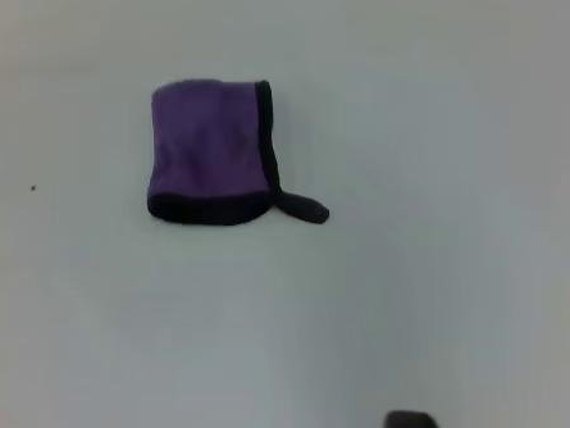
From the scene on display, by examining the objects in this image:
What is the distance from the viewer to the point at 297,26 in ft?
2.165

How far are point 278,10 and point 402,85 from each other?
128 mm

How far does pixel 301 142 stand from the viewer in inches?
23.62

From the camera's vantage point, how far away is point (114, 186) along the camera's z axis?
1.923ft

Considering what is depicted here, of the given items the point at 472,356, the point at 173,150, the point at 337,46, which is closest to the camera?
the point at 472,356

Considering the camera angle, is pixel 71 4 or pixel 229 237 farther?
pixel 71 4

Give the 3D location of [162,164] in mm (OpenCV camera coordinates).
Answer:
(-91, -36, 575)

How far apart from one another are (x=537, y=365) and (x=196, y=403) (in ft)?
0.725

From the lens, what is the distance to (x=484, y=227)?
0.558 meters

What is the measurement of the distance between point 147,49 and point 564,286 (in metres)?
0.374

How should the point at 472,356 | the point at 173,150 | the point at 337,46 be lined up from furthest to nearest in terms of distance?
the point at 337,46, the point at 173,150, the point at 472,356

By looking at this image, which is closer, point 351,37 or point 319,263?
point 319,263

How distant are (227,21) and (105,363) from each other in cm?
31.0

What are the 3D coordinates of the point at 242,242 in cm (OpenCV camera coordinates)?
(-3.0, 2.1, 55.7)

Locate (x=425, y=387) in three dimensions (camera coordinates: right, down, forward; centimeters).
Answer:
(9.0, 11.2, 50.1)

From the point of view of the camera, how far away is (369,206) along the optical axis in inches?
22.42

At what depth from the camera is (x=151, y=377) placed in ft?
1.673

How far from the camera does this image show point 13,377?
513 millimetres

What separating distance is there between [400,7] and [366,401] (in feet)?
1.118

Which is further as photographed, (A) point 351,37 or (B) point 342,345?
(A) point 351,37

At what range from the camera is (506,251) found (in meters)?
0.548

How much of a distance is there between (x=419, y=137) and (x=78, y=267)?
0.271m

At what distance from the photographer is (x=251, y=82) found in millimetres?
610
